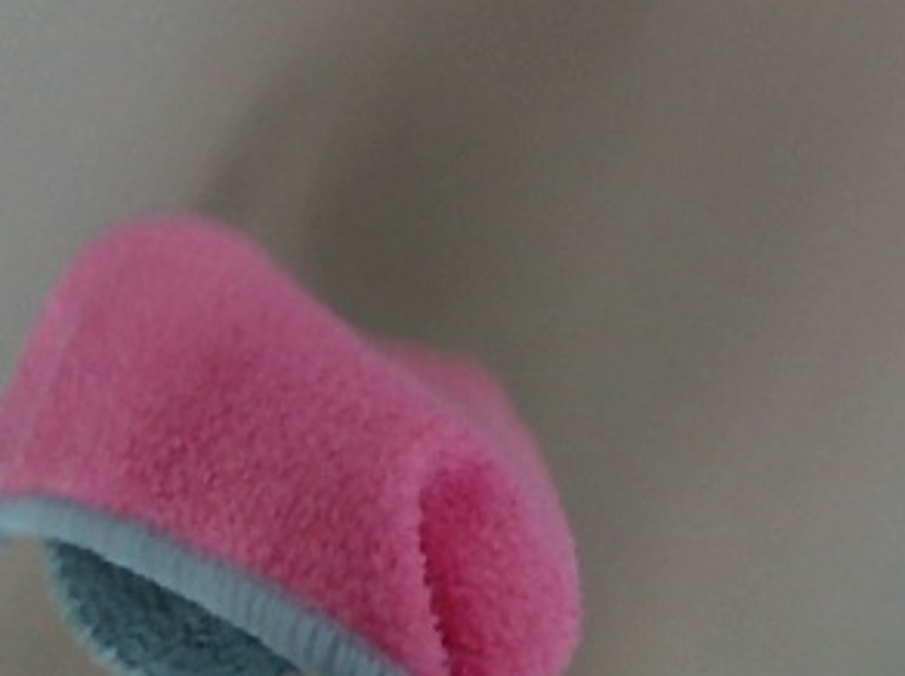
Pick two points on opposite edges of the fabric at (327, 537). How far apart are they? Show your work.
Physical span ~ 10.4 cm
Edges: (20, 364), (564, 670)
Span in the image = sqrt((564 - 20)**2 + (670 - 364)**2) = 624 px
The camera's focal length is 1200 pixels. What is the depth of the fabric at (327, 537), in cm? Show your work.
Distance from the camera = focal length * physical span / span in the image = 1200 * 10.4 / 624 = 20.0 cm
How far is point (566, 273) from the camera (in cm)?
52.8
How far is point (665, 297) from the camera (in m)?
0.548
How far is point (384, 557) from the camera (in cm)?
18.0
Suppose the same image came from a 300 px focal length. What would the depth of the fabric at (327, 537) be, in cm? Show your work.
Distance from the camera = focal length * physical span / span in the image = 300 * 10.4 / 624 = 5.0 cm
